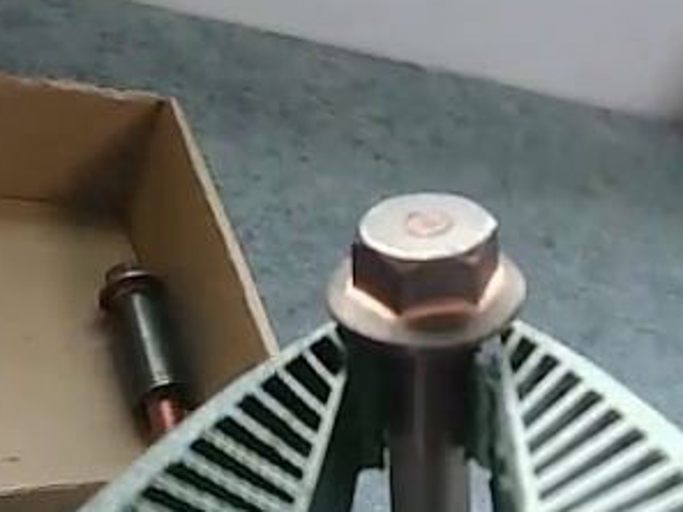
[request] Looking at this photo, would you say the spot at (x=430, y=469) is nearer to the camera than the spot at (x=31, y=70)? Answer yes or no.
[reply] yes
[request] In terms of distance from the camera, does the spot at (x=199, y=261) exceed the spot at (x=663, y=14)? Answer yes or no.
[reply] no
[request] Not the pixel distance, the real one: how far is the spot at (x=354, y=294) from the spot at (x=663, y=14) in mm? Just the number.
[reply] 564
